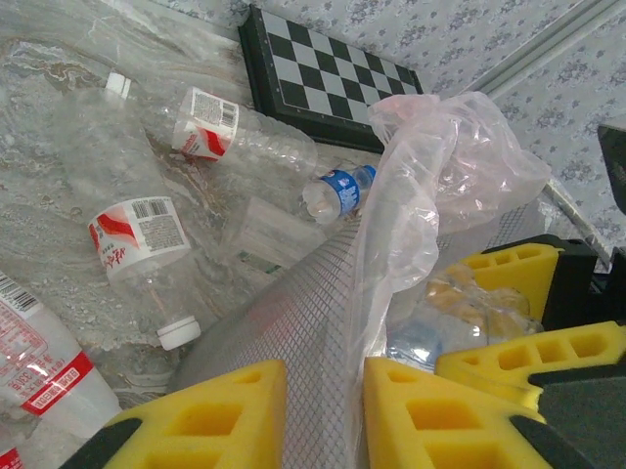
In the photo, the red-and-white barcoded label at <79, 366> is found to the left of the gripper.
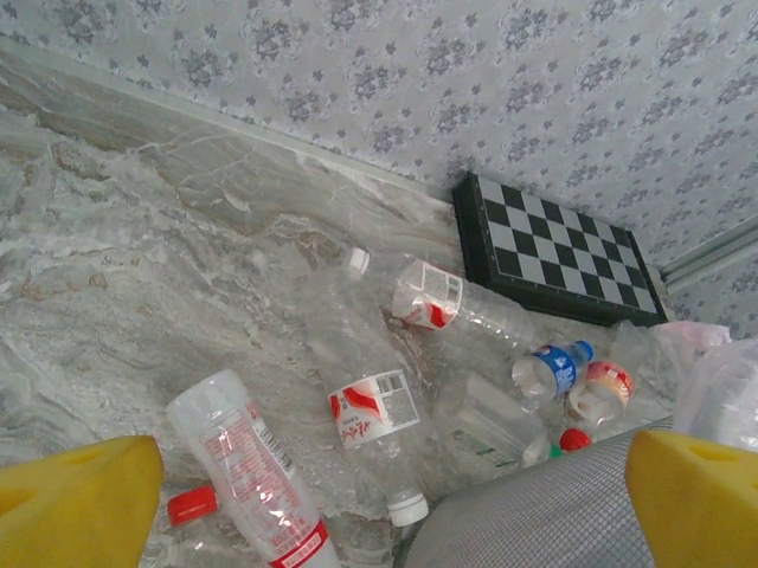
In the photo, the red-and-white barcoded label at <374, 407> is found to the left of the gripper.
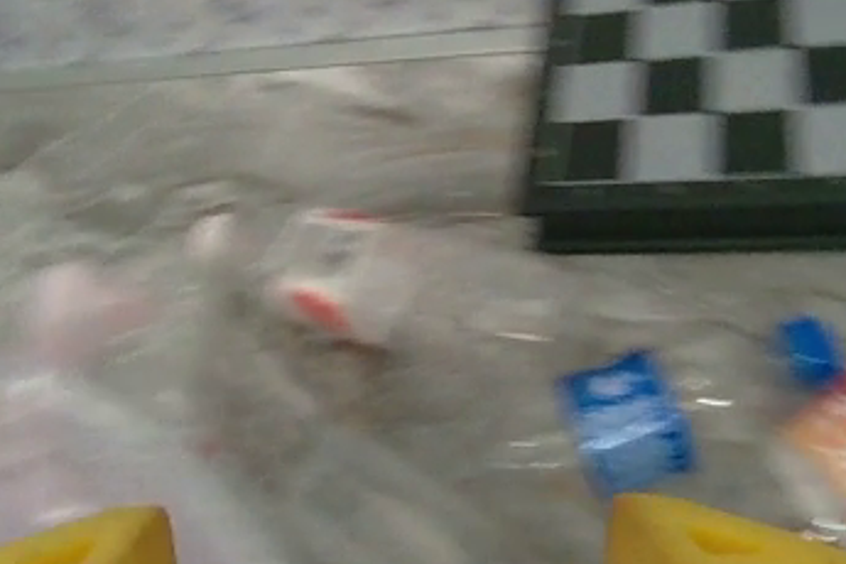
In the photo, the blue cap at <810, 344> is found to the right of the gripper.
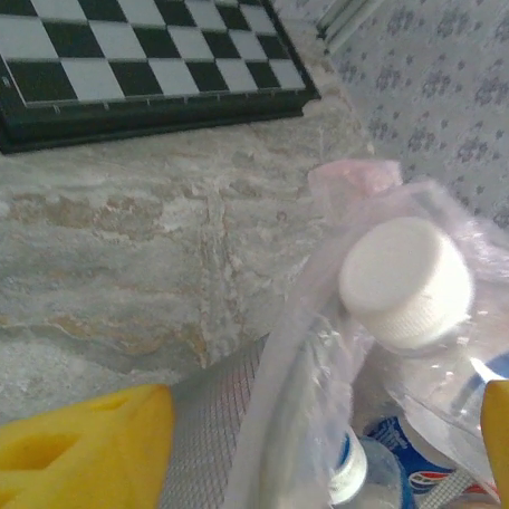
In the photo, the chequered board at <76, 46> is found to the left of the gripper.
